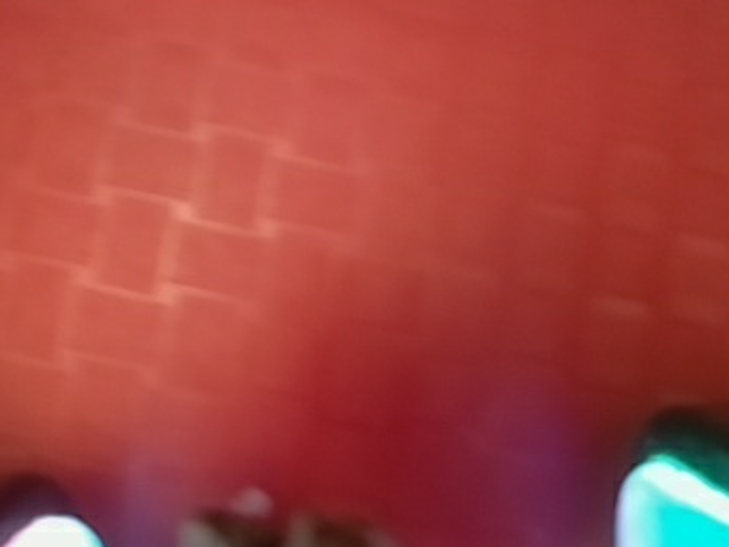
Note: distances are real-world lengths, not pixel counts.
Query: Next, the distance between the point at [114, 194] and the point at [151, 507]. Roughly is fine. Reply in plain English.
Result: Roughly 3 centimeters.
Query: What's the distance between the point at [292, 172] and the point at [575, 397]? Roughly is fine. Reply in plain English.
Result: Just about 4 centimeters.
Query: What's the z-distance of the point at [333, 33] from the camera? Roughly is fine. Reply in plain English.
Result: Maybe 7 centimeters.
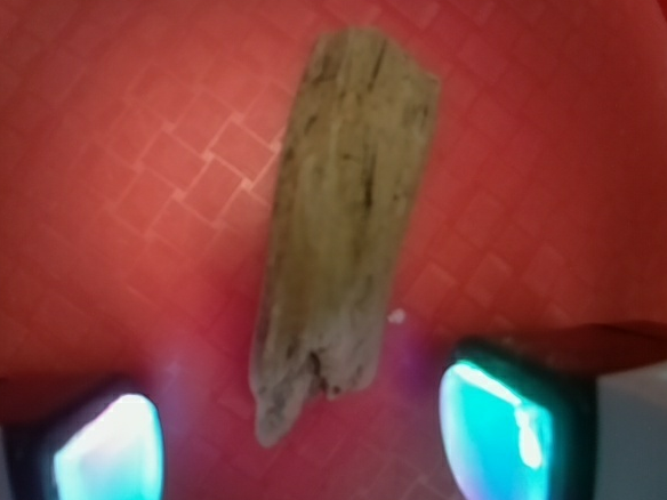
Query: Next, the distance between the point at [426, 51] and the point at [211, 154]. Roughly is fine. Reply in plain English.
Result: Roughly 4 centimeters.
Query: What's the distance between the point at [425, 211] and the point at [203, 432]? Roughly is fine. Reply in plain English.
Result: Just about 6 centimeters.
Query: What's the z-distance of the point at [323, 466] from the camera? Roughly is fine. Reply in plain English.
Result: Maybe 7 centimeters.
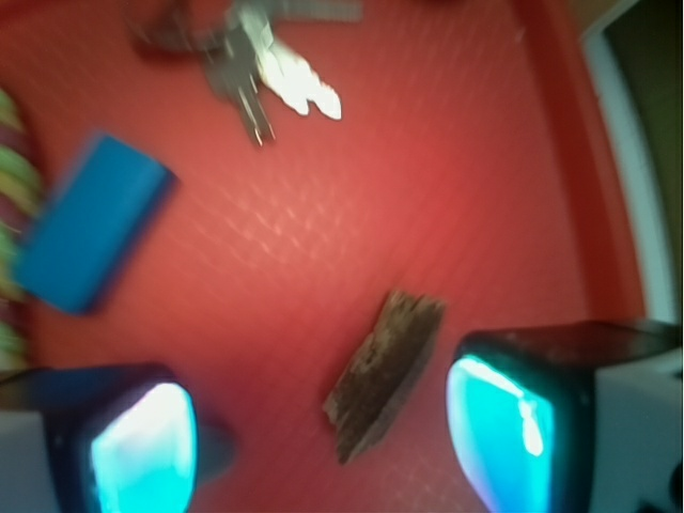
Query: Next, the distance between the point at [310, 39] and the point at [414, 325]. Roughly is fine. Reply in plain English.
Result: Roughly 12 centimeters.
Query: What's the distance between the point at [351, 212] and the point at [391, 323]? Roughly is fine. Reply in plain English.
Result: Just about 5 centimeters.
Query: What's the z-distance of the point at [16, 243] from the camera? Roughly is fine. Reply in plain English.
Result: Maybe 12 centimeters.
